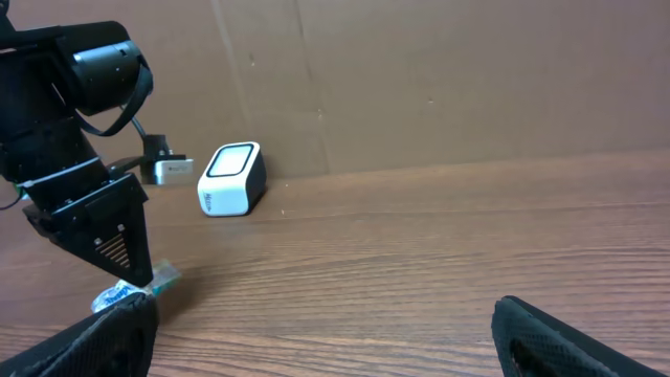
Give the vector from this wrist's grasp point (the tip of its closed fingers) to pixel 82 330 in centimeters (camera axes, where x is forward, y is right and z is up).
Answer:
(-2.8, -5.0, 0.6)

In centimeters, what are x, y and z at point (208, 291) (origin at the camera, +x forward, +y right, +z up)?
(40.2, -14.6, -12.4)

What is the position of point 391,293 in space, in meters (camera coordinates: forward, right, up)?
(0.348, 0.061, -0.110)

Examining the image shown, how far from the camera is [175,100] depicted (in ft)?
2.174

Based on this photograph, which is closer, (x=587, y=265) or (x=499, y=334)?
(x=499, y=334)

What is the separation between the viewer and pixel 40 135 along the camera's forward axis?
24.7 cm

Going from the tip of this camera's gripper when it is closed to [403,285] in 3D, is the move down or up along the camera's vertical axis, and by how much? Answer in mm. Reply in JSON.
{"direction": "down", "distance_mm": 68}

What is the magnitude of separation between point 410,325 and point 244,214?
347mm

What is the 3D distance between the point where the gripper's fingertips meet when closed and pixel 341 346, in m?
0.233

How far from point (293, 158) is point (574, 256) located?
0.470m

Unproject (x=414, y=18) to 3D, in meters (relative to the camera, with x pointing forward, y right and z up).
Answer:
(0.511, 0.124, 0.255)

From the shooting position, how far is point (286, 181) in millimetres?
661

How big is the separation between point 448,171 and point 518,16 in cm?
24.8

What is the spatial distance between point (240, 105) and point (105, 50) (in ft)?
1.194

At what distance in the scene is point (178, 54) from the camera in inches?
24.32

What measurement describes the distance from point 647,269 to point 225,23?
649 millimetres

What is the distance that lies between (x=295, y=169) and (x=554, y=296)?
1.564 feet

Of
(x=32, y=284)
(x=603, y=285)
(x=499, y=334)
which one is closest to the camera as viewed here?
(x=499, y=334)

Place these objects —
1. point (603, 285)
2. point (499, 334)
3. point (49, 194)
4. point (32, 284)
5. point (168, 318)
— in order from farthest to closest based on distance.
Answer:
point (32, 284), point (168, 318), point (603, 285), point (49, 194), point (499, 334)

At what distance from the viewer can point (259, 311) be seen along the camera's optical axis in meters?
0.359

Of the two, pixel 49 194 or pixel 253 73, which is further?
pixel 253 73

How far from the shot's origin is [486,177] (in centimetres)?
53.3

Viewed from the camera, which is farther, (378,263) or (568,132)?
(568,132)

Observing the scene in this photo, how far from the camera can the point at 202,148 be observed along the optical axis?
2.291 feet

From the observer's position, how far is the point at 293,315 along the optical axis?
0.344 m

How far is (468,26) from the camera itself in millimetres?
501

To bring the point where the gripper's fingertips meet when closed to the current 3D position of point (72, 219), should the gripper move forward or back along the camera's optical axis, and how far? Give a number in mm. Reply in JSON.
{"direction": "forward", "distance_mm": 158}
